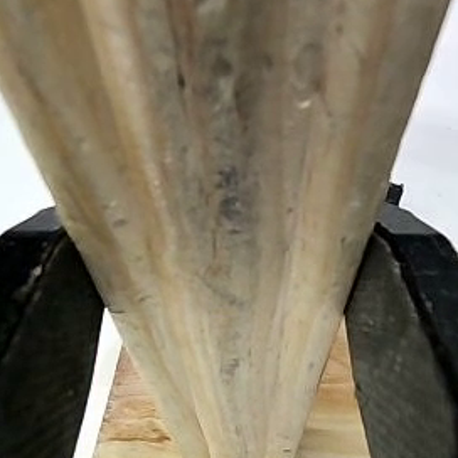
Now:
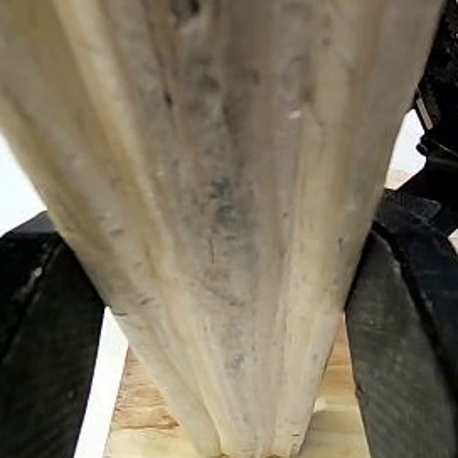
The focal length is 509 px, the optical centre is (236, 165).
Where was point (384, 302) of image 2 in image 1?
on the gripper
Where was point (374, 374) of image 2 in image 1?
on the gripper
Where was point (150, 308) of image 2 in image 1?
on the gripper
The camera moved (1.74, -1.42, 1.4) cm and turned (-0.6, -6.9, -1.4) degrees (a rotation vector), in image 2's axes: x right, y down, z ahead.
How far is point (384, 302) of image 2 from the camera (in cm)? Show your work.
In image 1: it moves with the camera, so can't triangulate
Depth ~ 6.8 cm
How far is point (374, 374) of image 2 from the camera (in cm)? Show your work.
In image 1: it moves with the camera, so can't triangulate
Depth ~ 7.2 cm
